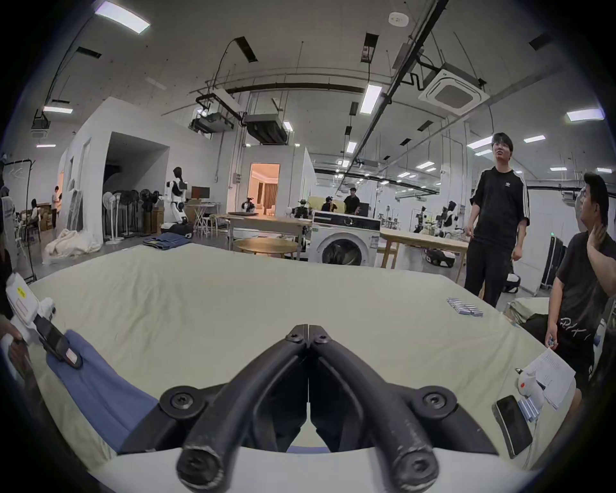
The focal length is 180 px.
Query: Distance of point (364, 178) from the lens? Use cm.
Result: 741.7
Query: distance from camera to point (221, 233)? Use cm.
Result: 448.5
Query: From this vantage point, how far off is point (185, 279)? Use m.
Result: 0.569
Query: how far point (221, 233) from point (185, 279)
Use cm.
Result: 435.0
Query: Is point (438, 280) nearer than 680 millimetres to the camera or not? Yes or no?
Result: No.
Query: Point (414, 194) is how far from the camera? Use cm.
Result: 687.9
